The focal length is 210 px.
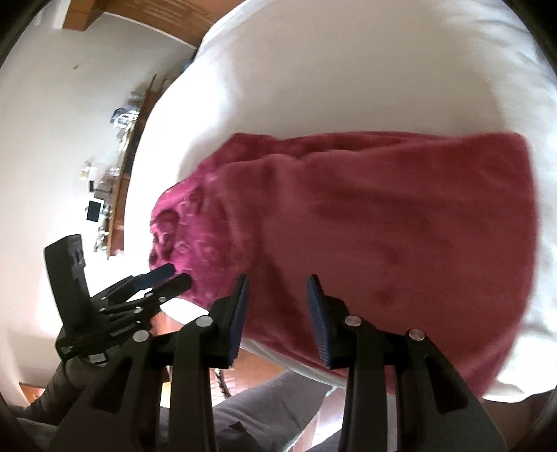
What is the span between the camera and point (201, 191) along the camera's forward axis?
37.4 cm

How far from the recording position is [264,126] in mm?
317

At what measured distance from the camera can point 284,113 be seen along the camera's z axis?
0.965 feet

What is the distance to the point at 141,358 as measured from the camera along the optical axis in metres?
0.055

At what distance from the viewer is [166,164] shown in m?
0.586

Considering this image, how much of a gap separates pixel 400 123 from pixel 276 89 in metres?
0.224

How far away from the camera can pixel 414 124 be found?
172 mm

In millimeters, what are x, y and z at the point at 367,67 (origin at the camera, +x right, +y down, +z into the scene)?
(120, -216, 208)

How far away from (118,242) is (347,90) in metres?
2.312

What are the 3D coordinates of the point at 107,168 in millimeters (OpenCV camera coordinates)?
(-2001, -715, 1865)

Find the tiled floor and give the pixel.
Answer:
(251, 372)

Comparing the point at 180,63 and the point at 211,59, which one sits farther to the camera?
the point at 180,63

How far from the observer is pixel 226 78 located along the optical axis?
0.403 m

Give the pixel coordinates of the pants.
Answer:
[383, 223]

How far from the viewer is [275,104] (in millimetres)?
307

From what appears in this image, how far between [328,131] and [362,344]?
0.777 feet

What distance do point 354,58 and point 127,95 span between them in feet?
10.311

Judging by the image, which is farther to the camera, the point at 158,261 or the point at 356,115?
the point at 158,261

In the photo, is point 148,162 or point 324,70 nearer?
point 324,70
